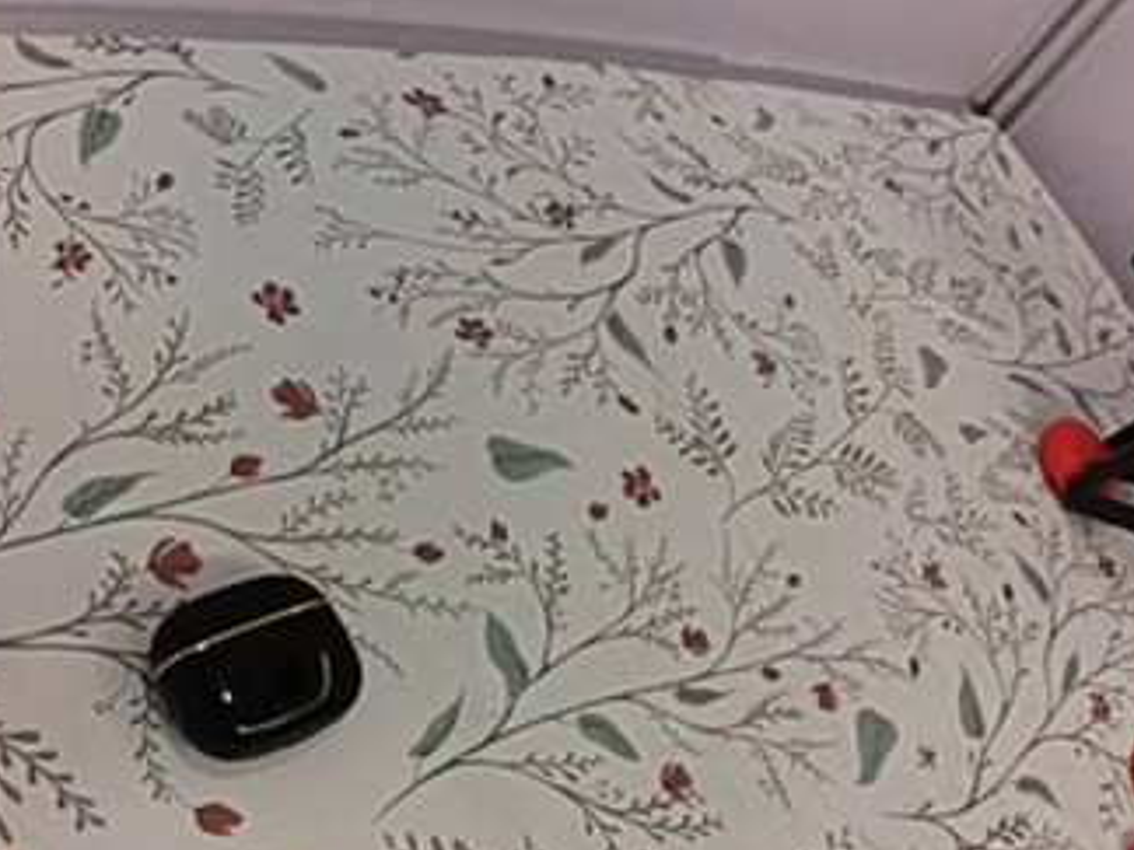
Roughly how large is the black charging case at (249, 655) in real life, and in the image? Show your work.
True size ≈ 4.2 cm
Edge pixels: (228, 590), (280, 746)
Apparent size = √((280 - 228)² + (746 - 590)²) = 164 px
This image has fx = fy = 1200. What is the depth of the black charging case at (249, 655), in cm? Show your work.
Depth = focal length · true size / apparent size = 1200 · 4.2 / 164 = 30.7 cm
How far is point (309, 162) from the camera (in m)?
0.442
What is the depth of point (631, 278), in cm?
48.8
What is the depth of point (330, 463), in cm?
36.9
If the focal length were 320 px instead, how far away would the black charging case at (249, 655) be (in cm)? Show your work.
Depth = focal length · true size / apparent size = 320 · 4.2 / 164 = 8.2 cm
